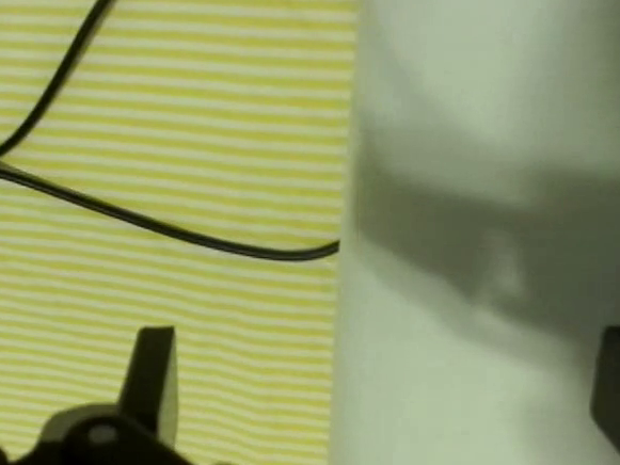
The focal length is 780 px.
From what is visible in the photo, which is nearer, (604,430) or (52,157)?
(604,430)

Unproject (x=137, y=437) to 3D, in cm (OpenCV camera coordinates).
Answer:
(-2.5, 3.0, 11.2)

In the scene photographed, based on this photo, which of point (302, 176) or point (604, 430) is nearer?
point (604, 430)

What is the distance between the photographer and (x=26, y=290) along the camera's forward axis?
40.2cm

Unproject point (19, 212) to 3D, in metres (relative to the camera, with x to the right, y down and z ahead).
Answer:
(-0.148, -0.010, 0.388)

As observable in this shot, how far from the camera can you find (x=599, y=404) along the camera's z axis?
0.163 meters

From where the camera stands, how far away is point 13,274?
401 mm

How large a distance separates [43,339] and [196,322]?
0.297ft

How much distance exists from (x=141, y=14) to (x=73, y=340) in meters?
0.174

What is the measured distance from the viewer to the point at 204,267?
0.376 meters

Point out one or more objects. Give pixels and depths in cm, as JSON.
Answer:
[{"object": "striped sheet", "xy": [35, 319], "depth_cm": 40.6}]

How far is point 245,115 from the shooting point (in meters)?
0.346

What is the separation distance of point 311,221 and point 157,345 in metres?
0.211

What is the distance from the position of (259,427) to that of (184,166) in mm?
140

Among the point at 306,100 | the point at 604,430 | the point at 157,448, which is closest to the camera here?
the point at 157,448

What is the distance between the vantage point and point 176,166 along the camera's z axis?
361 mm

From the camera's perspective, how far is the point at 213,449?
1.347ft

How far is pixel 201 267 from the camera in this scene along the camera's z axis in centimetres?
37.6
